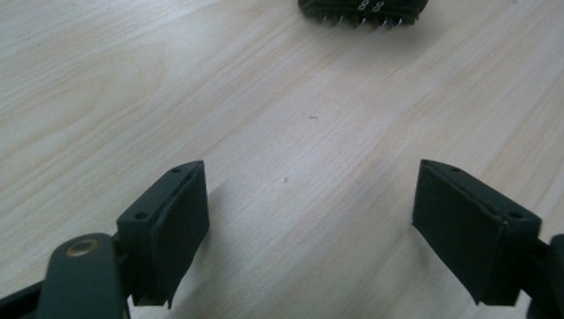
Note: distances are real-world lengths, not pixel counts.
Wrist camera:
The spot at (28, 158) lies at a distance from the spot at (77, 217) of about 35 mm.
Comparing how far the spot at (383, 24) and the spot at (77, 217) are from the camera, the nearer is the spot at (77, 217).
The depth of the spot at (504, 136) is 129 mm.
